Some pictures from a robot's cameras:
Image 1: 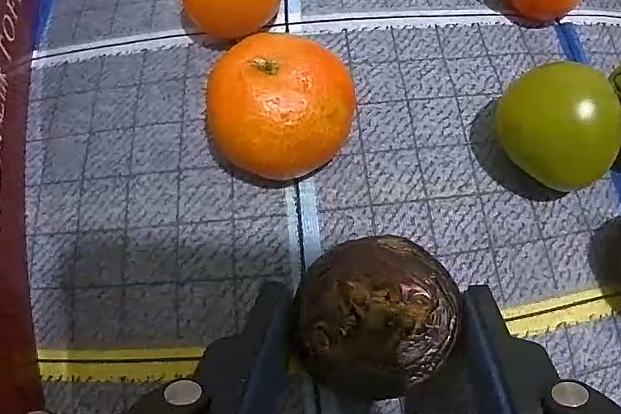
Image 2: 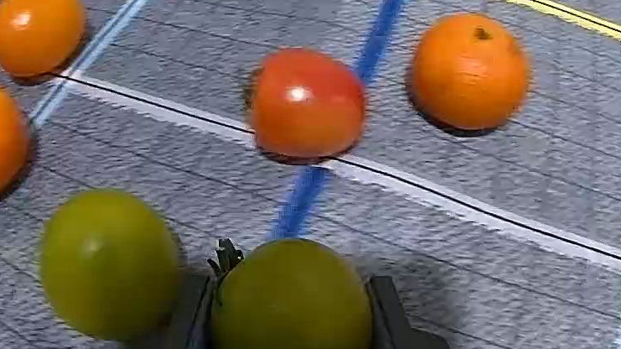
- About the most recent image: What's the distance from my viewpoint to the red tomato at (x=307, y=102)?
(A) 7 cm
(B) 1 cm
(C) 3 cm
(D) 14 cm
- (D) 14 cm
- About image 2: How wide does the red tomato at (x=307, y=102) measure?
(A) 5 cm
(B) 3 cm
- (B) 3 cm
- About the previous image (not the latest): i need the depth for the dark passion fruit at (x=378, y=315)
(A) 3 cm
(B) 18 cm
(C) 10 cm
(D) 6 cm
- (C) 10 cm
